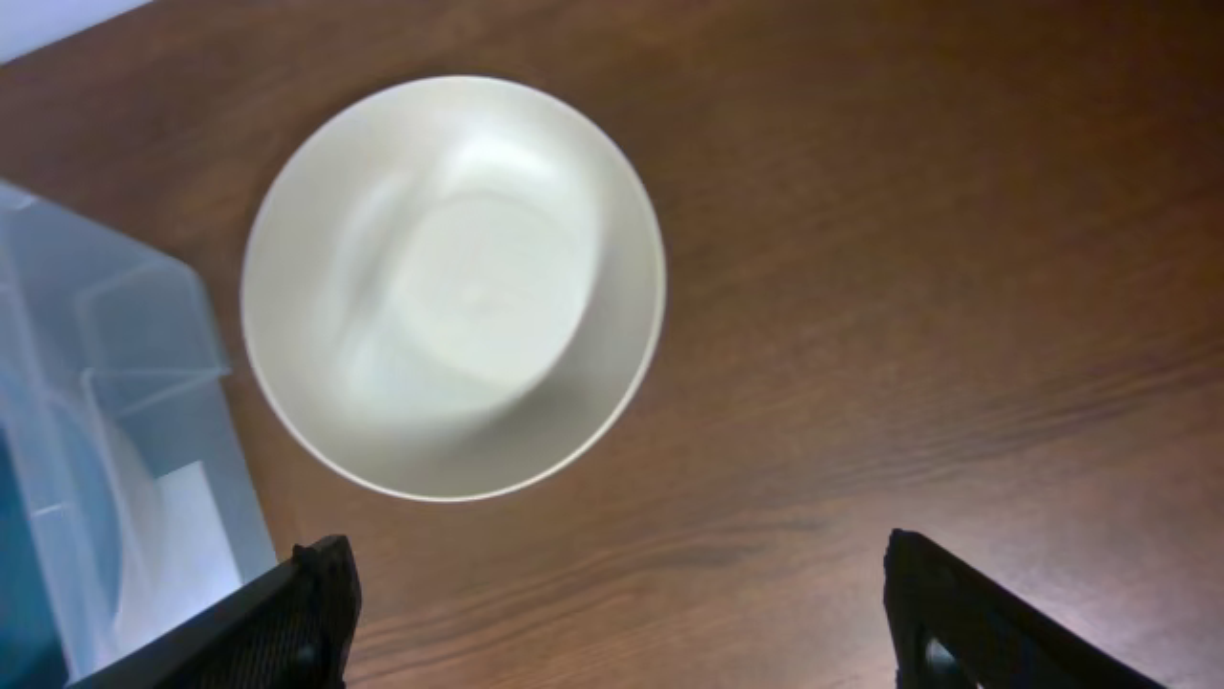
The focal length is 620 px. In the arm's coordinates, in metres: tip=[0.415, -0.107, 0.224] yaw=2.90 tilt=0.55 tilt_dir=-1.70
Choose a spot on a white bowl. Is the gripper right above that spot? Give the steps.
White bowl: at (456, 278)
Spot straight below the gripper: (638, 462)
Gap right in the image ≈ -0.099 m
Gap up in the image ≈ 0.098 m
Image right, in the arm's axes = (cos(yaw), sin(yaw)) = (cos(2.90), sin(2.90)) = (-0.971, 0.239)
Image up, in the arm's axes = (-sin(yaw), cos(yaw)) = (-0.239, -0.971)
Move = gap right × image right + gap up × image up = -0.099 × (-0.971, 0.239) + 0.098 × (-0.239, -0.971) = (0.073, -0.119) m
Target = tip + move = (0.415, -0.107) + (0.073, -0.119) = (0.488, -0.226) m
Length of the move = √(0.073² + (-0.119)²) = 0.140 m
Lined up (within 0.02 m)? 0.140 ≥ 0.02, so no
